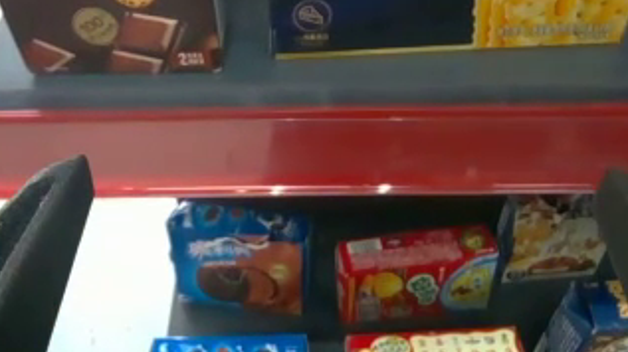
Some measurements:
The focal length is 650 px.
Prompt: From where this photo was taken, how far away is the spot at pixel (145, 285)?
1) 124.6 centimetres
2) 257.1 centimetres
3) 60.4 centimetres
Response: 1) 124.6 centimetres

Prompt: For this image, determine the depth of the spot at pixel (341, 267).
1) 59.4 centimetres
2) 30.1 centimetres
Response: 1) 59.4 centimetres

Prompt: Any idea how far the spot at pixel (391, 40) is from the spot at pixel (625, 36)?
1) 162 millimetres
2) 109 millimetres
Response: 2) 109 millimetres

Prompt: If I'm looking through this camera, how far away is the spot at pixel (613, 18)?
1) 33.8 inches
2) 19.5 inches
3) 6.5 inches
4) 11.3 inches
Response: 4) 11.3 inches

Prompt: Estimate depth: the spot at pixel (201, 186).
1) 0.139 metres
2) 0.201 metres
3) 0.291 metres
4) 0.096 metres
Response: 3) 0.291 metres

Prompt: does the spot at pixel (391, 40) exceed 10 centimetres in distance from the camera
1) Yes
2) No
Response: 1) Yes

